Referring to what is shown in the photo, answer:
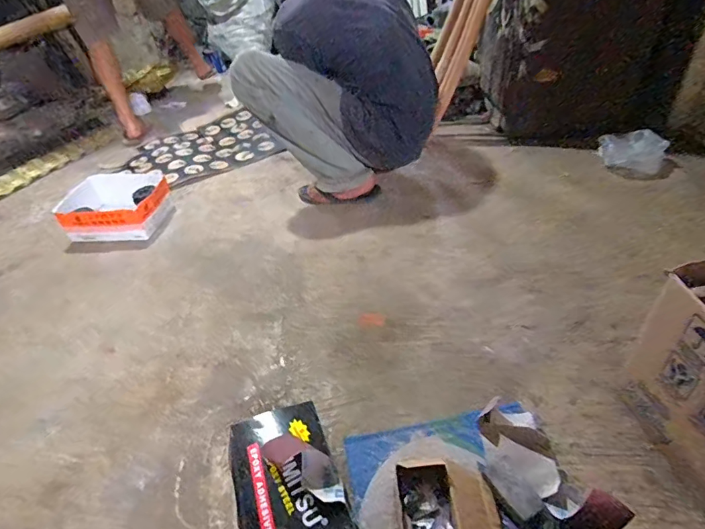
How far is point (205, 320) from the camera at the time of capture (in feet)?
3.363

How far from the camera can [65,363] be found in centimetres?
94.2

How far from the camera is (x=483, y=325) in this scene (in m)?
0.934

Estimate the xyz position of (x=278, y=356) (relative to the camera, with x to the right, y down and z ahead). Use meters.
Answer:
(-0.152, 0.188, 0.926)

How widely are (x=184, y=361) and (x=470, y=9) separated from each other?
1.467 metres

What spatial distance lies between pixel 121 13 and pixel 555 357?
267.3cm

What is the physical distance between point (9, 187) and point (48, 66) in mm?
783

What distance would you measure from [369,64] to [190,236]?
2.325 feet

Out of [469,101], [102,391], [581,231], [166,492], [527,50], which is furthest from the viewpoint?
[469,101]

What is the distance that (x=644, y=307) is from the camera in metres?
0.917

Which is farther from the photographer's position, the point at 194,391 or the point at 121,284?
the point at 121,284

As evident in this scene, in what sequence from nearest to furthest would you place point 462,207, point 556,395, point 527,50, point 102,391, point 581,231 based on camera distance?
point 556,395, point 102,391, point 581,231, point 462,207, point 527,50

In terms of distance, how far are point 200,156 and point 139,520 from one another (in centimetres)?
135.1

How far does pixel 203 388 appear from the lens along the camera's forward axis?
0.878m

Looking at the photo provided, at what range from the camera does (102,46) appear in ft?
5.914

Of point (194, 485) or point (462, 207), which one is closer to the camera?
point (194, 485)

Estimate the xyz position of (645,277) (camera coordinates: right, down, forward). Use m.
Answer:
(0.634, 0.028, 0.974)

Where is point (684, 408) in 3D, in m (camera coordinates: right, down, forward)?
(0.464, 0.201, 0.630)

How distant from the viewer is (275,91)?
1163 mm

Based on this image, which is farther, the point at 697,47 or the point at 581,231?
the point at 697,47

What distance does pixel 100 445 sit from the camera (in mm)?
799

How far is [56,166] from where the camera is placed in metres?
1.774

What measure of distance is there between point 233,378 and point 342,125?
713mm
